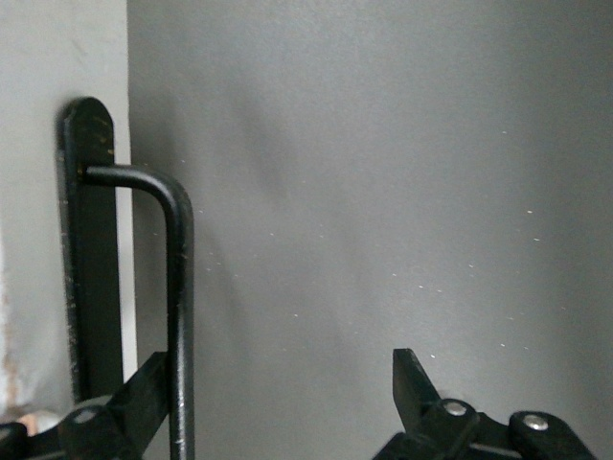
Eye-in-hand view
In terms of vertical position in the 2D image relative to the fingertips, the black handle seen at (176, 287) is further up.
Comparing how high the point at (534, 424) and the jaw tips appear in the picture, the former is lower.
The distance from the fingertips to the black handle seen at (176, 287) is 7 centimeters.
